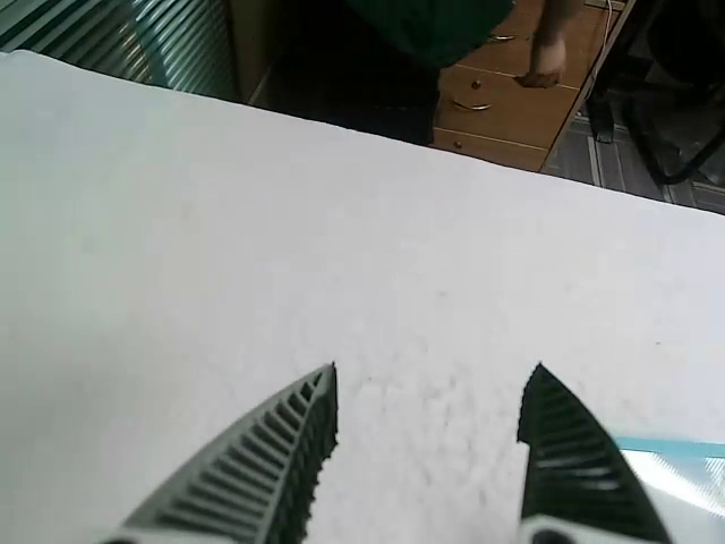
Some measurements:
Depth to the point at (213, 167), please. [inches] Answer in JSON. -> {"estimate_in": 19.8}
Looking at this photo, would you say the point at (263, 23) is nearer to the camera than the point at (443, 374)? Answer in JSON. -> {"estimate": false}
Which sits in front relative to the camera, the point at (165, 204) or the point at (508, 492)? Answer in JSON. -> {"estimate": "point at (508, 492)"}
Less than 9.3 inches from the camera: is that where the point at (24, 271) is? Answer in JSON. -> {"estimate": false}
